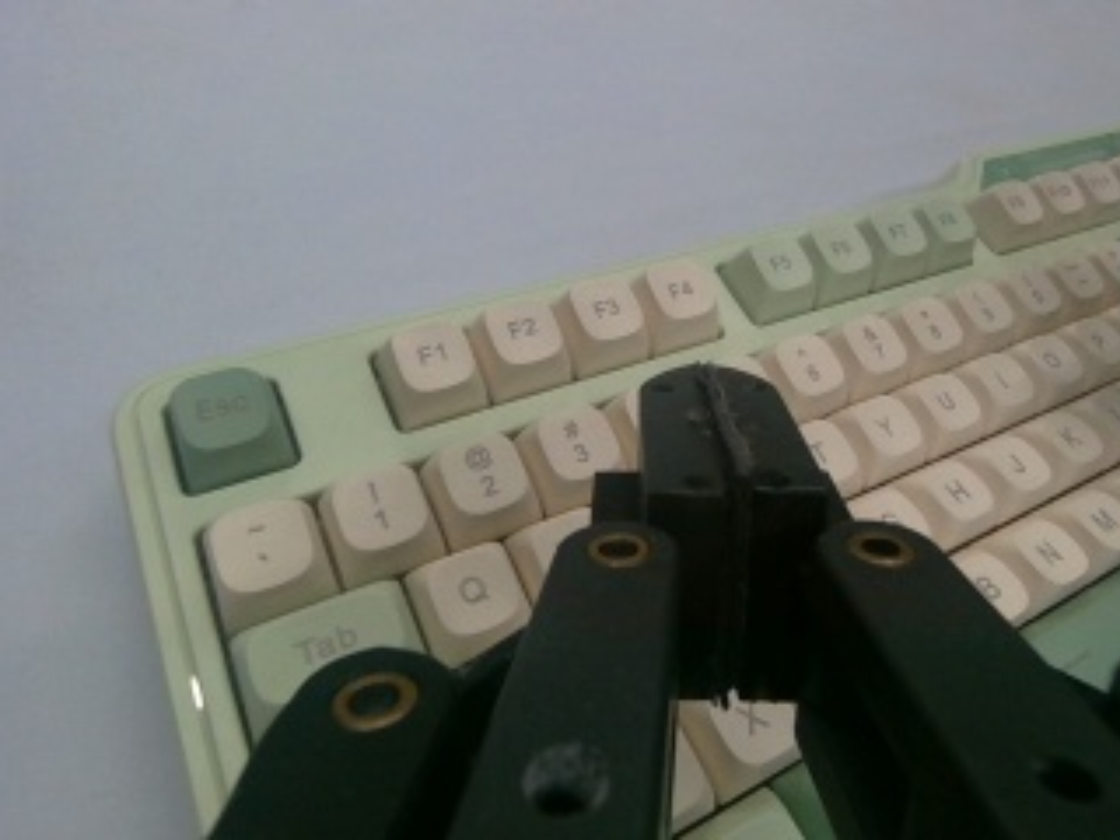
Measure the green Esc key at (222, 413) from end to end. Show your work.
True span ≈ 1.9 cm
Opposite edges: (210, 372), (243, 479)
Span in the image = √((243 − 210)² + (479 − 372)²) = 112 px
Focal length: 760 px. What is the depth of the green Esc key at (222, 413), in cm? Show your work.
Distance from the camera = focal length × true span ÷ span in the image = 760 × 1.9 ÷ 112 = 12.9 cm
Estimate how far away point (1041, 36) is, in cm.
38.5
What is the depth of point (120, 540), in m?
0.15
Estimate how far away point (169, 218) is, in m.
0.21
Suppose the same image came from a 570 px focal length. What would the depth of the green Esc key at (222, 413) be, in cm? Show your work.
Distance from the camera = focal length × true span ÷ span in the image = 570 × 1.9 ÷ 112 = 9.7 cm
